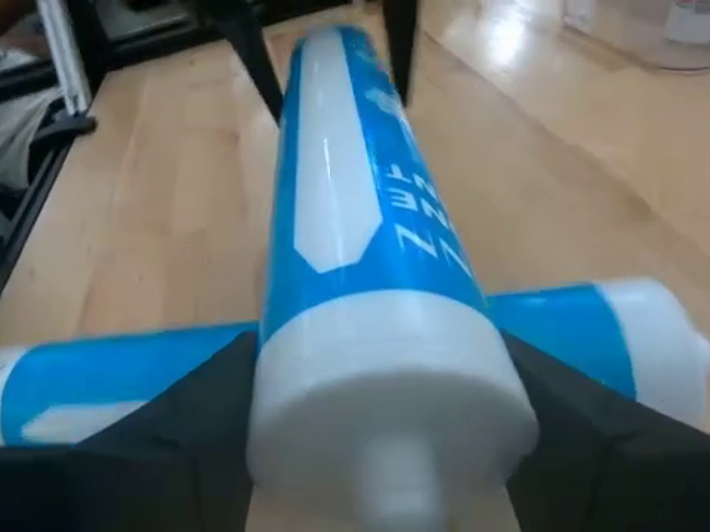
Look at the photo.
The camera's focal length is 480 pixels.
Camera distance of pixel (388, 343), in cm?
About 6.9 cm
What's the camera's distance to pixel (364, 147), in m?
About 0.119 m
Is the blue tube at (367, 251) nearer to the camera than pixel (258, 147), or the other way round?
The blue tube at (367, 251)
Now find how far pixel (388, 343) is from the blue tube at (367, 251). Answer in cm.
About 2.2 cm
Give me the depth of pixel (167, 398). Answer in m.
About 0.069 m
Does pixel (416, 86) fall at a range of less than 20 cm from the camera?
No
